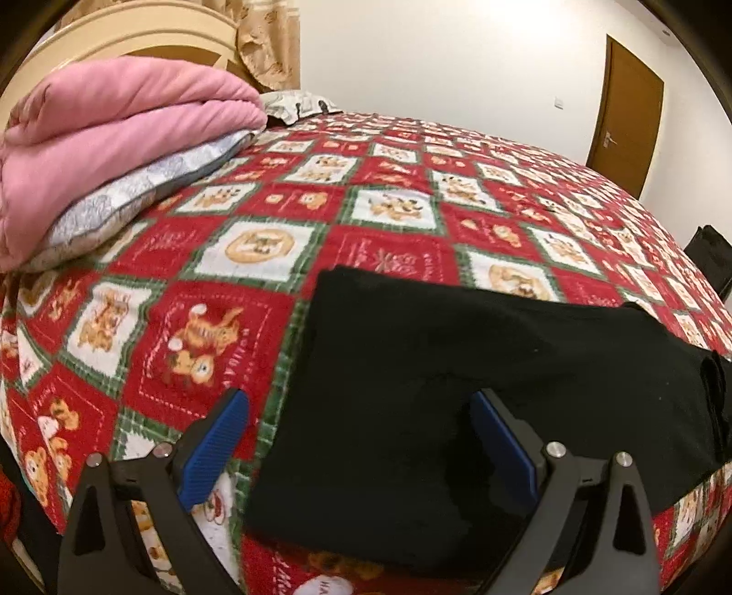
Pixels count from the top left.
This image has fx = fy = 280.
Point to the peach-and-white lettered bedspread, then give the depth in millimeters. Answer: No peach-and-white lettered bedspread in view, so I can't say.
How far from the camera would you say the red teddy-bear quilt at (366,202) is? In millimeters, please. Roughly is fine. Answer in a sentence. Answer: That's 256 millimeters.
